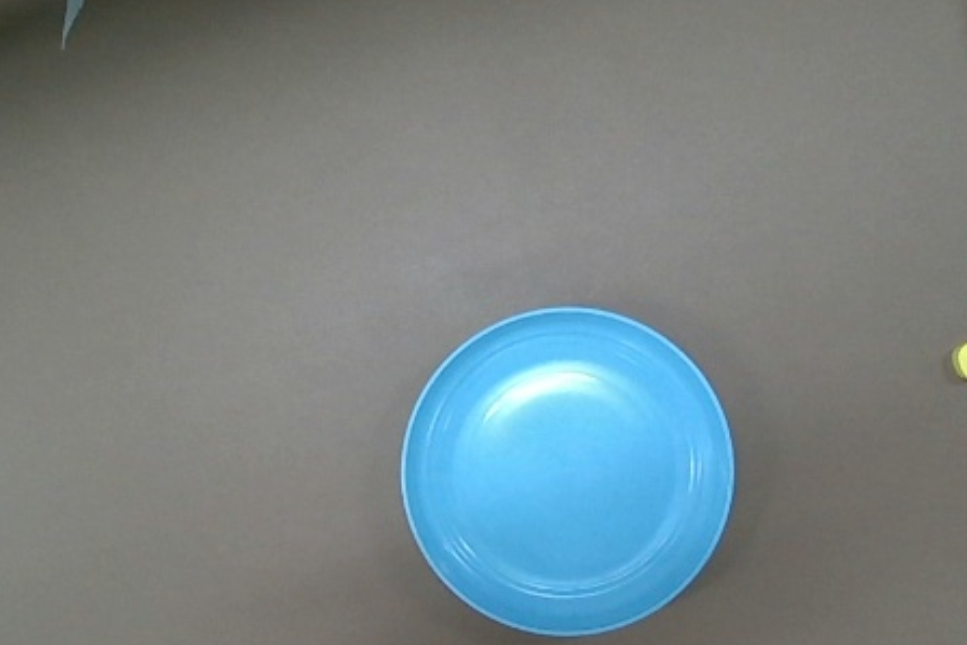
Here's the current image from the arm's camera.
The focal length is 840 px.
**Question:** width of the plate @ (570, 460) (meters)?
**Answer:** 0.198 meters

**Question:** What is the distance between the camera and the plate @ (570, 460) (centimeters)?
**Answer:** 51.9 centimeters

